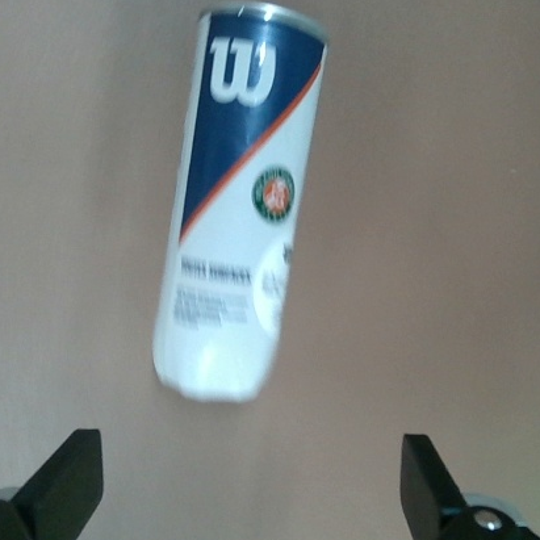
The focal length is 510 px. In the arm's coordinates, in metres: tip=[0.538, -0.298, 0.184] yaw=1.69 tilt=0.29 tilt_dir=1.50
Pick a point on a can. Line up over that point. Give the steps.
Can: at (262, 51)
Where the gripper would land: (204, 354)
Error right in the image ≈ 0.035 m
Error up in the image ≈ 0.159 m
Image right, in the arm's axes = (cos(yaw), sin(yaw)) = (cos(1.69), sin(1.69)) = (-0.119, 0.993)
Image up, in the arm's axes = (-sin(yaw), cos(yaw)) = (-0.993, -0.119)
Move = error right × image right + error up × image up = 0.035 × (-0.119, 0.993) + 0.159 × (-0.993, -0.119) = (-0.162, 0.016) m
New position = tip + move = (0.538, -0.298) + (-0.162, 0.016) = (0.376, -0.282) m
Distance to move = √((-0.162)² + 0.016²) = 0.163 m
Lined up already (within 0.02 m)? 0.163 ≥ 0.02, so no
